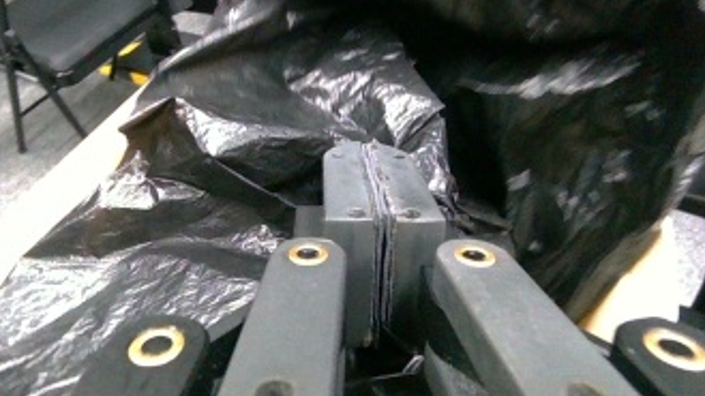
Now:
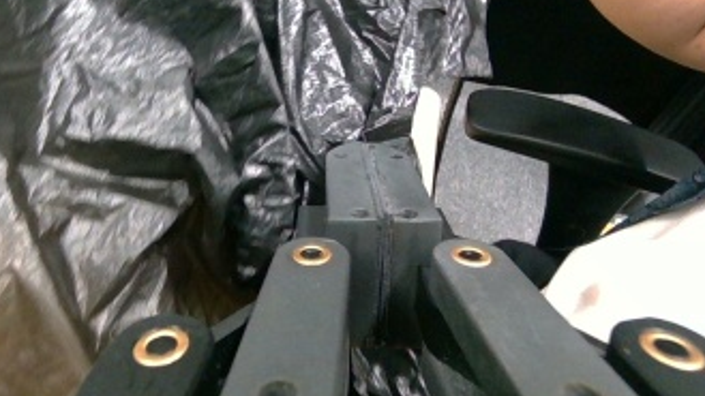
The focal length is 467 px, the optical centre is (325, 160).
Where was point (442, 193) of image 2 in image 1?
hidden
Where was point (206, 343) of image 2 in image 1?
on the gripper
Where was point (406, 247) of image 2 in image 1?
moved
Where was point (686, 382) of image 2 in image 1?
on the gripper
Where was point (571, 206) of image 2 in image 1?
out of view
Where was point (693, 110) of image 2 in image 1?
out of view
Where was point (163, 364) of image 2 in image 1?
on the gripper
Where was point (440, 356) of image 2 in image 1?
on the gripper
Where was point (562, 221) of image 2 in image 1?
out of view
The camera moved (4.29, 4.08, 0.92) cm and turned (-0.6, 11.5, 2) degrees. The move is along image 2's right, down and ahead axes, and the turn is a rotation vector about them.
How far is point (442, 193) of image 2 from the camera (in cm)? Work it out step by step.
Match in image 1: hidden, so can't triangulate
Estimated depth ≈ 127.6 cm
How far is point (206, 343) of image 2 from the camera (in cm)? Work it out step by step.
Match in image 1: it moves with the camera, so can't triangulate
Estimated depth ≈ 6.0 cm
